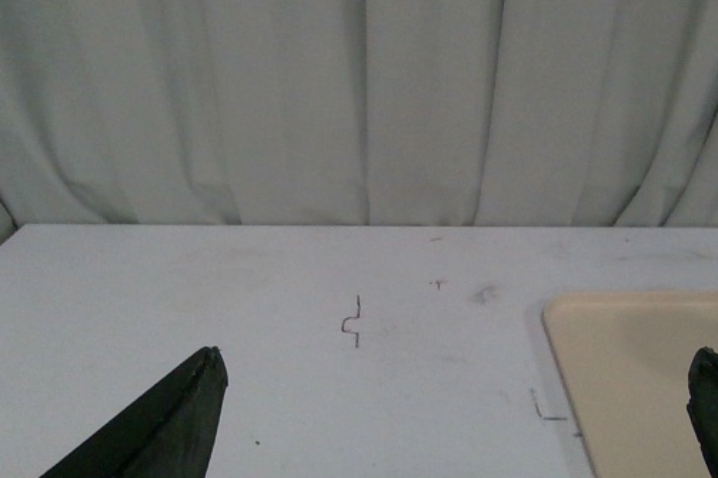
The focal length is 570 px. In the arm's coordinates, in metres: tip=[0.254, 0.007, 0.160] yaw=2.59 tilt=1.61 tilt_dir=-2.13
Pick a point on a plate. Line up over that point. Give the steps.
Plate: at (638, 368)
Where the gripper would land: below the image
Error right in the image ≈ 0.195 m
Error up in the image ≈ 0.269 m
Image right, in the arm's axes = (cos(yaw), sin(yaw)) = (cos(2.59), sin(2.59)) = (-0.852, 0.524)
Image up, in the arm's axes = (-sin(yaw), cos(yaw)) = (-0.524, -0.852)
Move = error right × image right + error up × image up = 0.195 × (-0.852, 0.524) + 0.269 × (-0.524, -0.852) = (-0.307, -0.127) m
Goal = tip + move = (0.254, 0.007) + (-0.307, -0.127) = (-0.053, -0.120) m
Length of the move = √((-0.307)² + (-0.127)²) = 0.332 m
Lined up already (within 0.02 m)? 0.332 ≥ 0.02, so no
